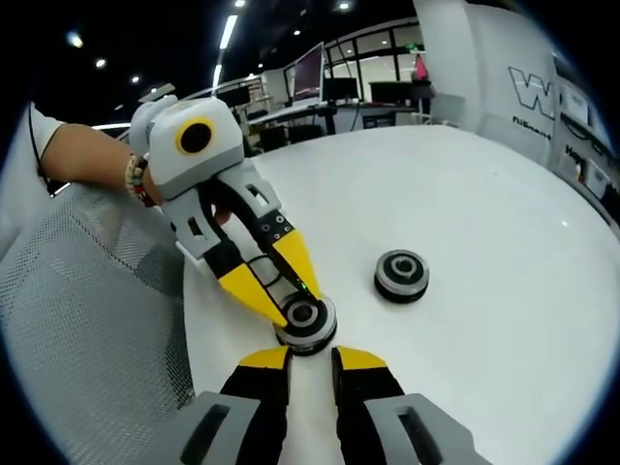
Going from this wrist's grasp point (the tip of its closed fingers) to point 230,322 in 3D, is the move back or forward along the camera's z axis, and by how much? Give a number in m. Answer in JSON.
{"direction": "forward", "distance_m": 0.022}

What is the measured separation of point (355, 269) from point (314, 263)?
37 mm

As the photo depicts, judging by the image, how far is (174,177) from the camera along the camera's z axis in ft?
0.367

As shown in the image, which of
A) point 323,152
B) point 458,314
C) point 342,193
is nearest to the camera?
point 458,314

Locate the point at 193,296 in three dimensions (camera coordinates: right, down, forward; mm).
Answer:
(-117, 49, 173)

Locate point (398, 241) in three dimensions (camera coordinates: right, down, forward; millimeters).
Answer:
(84, -5, 187)

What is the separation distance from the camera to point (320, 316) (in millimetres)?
120

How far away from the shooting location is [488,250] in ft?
0.507

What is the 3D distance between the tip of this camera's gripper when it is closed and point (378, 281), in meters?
0.059

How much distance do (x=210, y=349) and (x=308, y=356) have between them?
7.7 cm

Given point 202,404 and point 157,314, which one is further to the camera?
point 157,314

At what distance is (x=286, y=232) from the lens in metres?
0.133

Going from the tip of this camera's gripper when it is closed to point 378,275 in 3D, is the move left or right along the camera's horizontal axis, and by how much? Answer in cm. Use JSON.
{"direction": "right", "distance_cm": 4.3}

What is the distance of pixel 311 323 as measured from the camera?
0.384 ft

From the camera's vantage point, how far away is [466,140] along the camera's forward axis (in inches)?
20.22

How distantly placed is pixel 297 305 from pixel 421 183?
10.52 inches

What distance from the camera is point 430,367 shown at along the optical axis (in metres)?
0.097

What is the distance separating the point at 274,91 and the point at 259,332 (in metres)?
5.548

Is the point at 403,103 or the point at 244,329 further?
the point at 403,103

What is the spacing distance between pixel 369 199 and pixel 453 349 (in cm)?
20.2

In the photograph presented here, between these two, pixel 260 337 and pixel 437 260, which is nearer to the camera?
pixel 260 337

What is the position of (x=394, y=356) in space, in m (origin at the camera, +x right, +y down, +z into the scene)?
(0.052, 0.070, 0.109)

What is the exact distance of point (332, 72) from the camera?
3.258m

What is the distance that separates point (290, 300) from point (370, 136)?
0.586 m

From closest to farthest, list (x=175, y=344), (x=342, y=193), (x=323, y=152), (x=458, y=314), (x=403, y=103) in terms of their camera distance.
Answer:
(x=458, y=314) < (x=175, y=344) < (x=342, y=193) < (x=323, y=152) < (x=403, y=103)

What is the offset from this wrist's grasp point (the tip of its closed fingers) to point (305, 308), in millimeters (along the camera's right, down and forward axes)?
(-8, -23, 0)

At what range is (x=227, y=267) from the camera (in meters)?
0.115
